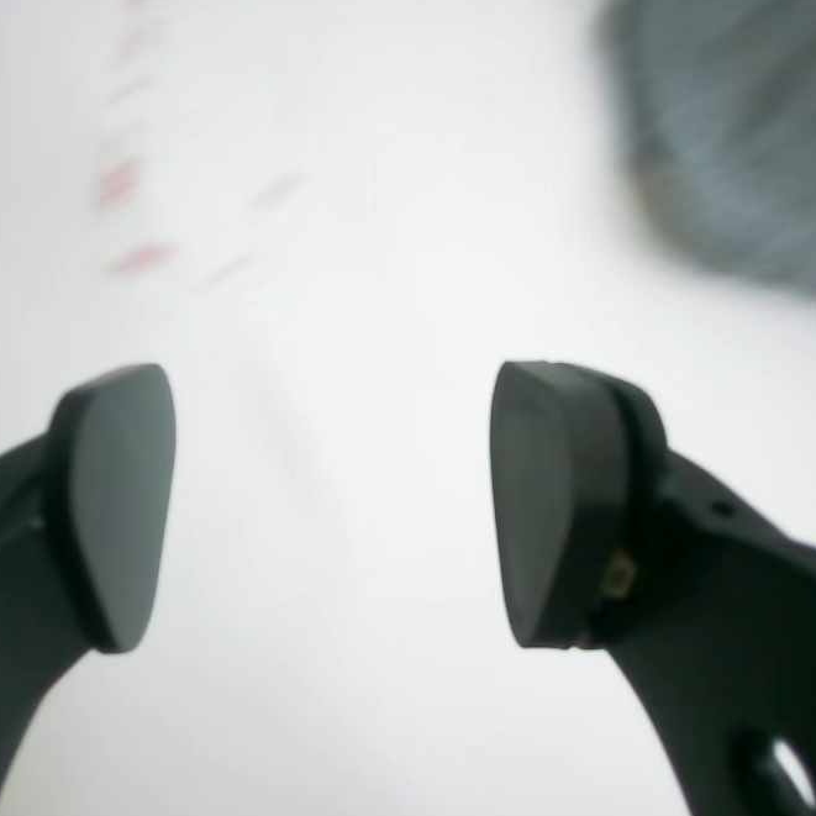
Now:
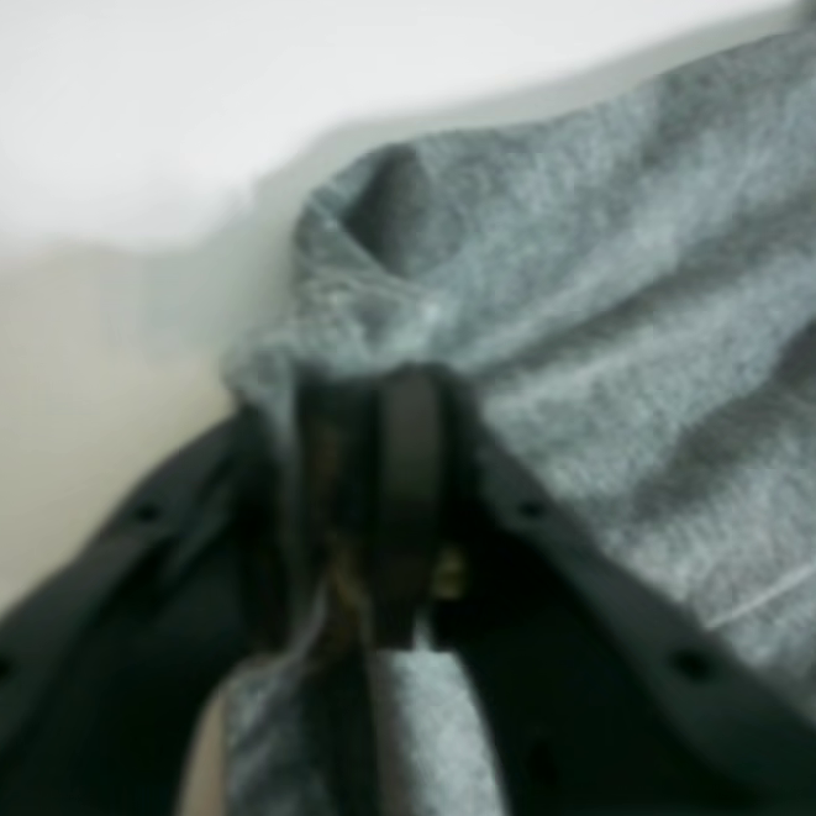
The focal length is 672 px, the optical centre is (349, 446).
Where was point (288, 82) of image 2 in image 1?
[423, 437]
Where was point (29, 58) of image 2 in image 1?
[322, 443]
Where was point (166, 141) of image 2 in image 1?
[373, 468]
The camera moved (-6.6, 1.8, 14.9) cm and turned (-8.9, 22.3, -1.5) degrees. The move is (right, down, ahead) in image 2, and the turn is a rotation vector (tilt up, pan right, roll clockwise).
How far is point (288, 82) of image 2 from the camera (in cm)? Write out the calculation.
Match in image 1: (423, 437)
Lens distortion: small
Corrected for the turn = (423, 437) rotated by (8.9, -22.3, 1.5) degrees = (156, 326)
Parallax in y = 326 - 82 = 244 px
Pixels from centre = 326 - 446 = -120 px
Depth = (focal length * move down - pixels from centre * move ahead) / parallax = (672 * 1.8 - (-120) * 14.9) / 244 = (1209.6 - (-1788)) / 244 = 2997.6 / 244 = 12.3 cm
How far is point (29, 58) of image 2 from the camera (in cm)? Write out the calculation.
Match in image 1: (322, 443)
Lens distortion: small
Corrected for the turn = (322, 443) rotated by (8.9, -22.3, 1.5) degrees = (40, 326)
Parallax in y = 326 - 58 = 268 px
Pixels from centre = 326 - 446 = -120 px
Depth = (focal length * move down - pixels from centre * move ahead) / parallax = (672 * 1.8 - (-120) * 14.9) / 268 = (1209.6 - (-1788)) / 268 = 2997.6 / 268 = 11.2 cm
